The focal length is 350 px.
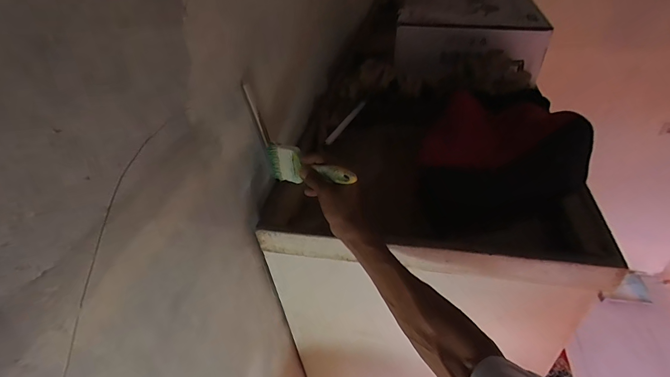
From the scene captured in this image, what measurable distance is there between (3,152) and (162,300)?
0.767 ft

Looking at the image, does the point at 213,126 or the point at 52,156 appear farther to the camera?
the point at 213,126

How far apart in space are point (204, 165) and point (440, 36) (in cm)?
65.0

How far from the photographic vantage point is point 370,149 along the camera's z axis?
3.088 ft

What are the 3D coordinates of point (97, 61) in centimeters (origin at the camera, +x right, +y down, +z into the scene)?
(-21.3, -11.4, 31.3)

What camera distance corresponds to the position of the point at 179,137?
0.428 m

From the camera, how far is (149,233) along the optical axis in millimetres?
384

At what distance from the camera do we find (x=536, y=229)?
586 millimetres

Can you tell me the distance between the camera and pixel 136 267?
367 mm

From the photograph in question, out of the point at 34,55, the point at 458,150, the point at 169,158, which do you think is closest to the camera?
the point at 34,55

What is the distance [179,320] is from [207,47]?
0.358 m

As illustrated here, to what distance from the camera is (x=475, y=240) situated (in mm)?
783

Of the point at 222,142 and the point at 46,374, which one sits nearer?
the point at 46,374

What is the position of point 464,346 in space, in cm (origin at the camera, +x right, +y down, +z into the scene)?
(14.7, 17.9, 39.6)

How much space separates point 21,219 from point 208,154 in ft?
0.807

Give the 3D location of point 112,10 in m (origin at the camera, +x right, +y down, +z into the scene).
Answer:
(-0.206, -0.165, 0.324)

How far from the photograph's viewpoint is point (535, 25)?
0.883 metres

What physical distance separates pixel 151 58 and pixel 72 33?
0.297ft

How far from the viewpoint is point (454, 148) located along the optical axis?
2.491 ft

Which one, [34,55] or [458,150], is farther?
[458,150]

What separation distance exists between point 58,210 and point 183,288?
0.202 m

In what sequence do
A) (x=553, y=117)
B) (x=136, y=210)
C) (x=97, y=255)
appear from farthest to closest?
(x=553, y=117) → (x=136, y=210) → (x=97, y=255)

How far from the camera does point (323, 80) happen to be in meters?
1.030
